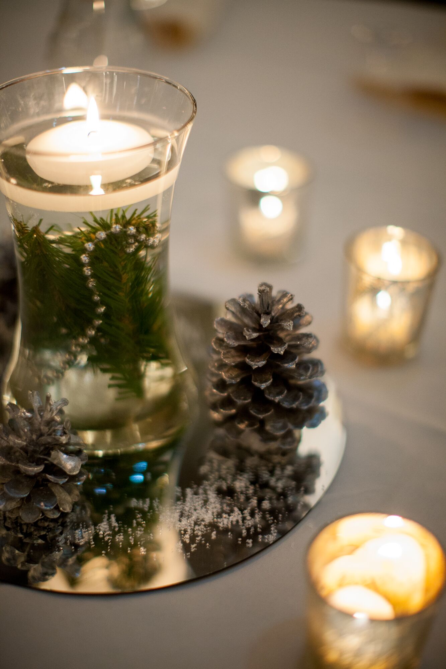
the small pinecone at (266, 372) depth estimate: 508 millimetres
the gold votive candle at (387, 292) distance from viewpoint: 608 millimetres
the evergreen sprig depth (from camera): 488 millimetres
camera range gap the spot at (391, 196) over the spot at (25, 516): 338 millimetres
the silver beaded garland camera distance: 488 millimetres
